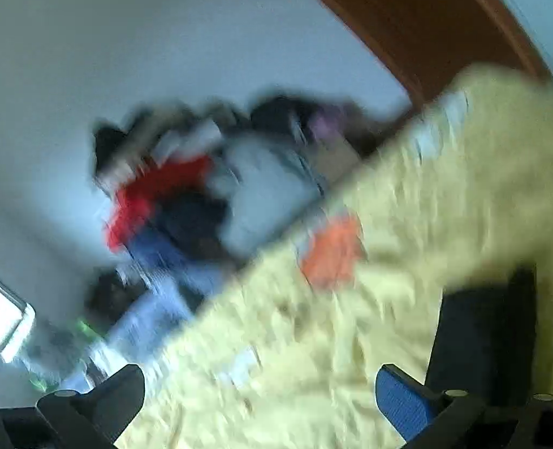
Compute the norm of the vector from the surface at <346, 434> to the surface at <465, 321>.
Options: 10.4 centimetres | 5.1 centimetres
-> 10.4 centimetres
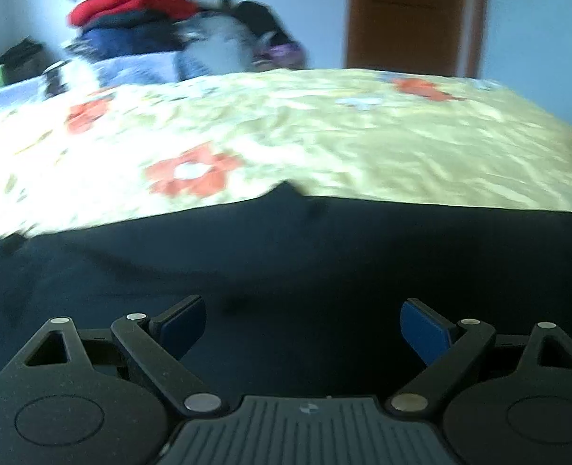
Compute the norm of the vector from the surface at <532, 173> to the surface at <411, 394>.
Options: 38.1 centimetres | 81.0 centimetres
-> 38.1 centimetres
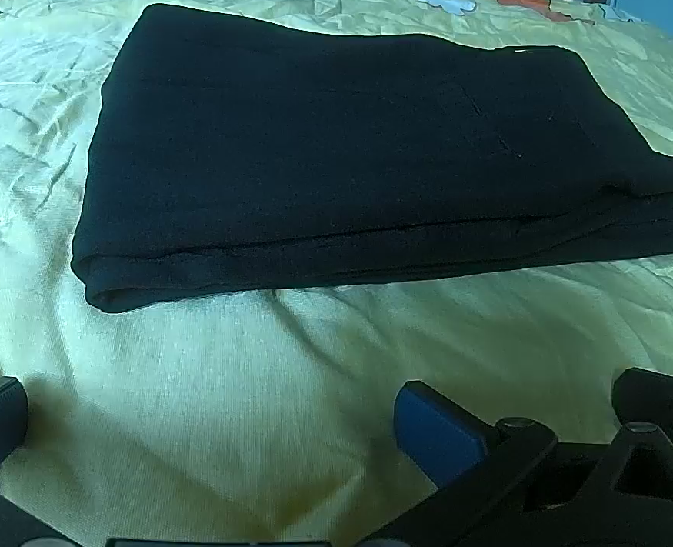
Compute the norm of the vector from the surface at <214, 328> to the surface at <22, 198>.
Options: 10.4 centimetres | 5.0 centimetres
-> 10.4 centimetres
